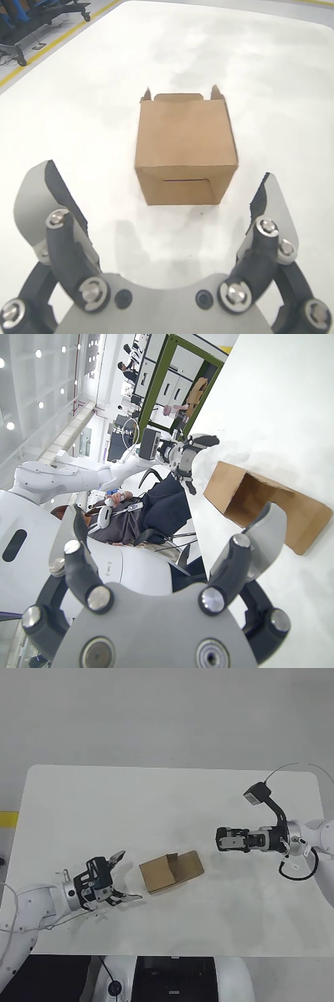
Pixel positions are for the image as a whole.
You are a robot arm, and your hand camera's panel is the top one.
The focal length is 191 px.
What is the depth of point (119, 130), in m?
0.277
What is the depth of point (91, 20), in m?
2.150
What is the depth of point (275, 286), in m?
0.163
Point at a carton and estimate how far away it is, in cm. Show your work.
Position in the image: (183, 150)
Opposite edges: (135, 145), (235, 145)
Apparent size = 235 - 135 = 100 px
Real size ~ 8.0 cm
Depth = focal length * real size / apparent size = 191 * 8.0 / 100 = 15.3 cm
